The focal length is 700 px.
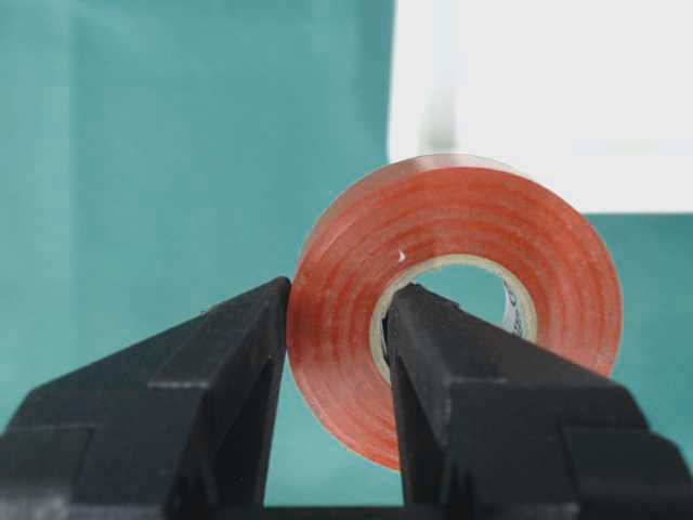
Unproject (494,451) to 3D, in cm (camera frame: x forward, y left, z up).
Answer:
(7.8, -1.7, -2.0)

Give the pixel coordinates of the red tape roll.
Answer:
[455,294]

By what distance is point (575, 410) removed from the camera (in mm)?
81

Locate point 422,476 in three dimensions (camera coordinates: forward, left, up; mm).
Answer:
(117, -13, -34)

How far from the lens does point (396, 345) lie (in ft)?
0.438

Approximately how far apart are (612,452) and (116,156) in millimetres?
299

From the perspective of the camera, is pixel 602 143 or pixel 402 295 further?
pixel 602 143

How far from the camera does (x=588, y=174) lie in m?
0.371

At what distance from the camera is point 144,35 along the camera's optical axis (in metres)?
0.320

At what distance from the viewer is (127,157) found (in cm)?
33.4

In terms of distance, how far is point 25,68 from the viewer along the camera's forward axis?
316 millimetres

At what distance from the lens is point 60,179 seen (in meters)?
0.332

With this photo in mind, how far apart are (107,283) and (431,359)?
10.97 inches

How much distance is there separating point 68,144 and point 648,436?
1.005 ft

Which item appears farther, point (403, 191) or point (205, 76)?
point (205, 76)

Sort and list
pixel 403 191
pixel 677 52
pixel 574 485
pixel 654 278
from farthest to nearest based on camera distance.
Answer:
pixel 654 278 > pixel 677 52 > pixel 403 191 > pixel 574 485

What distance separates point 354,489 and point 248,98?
0.218 meters

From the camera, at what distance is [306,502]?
39.2 centimetres
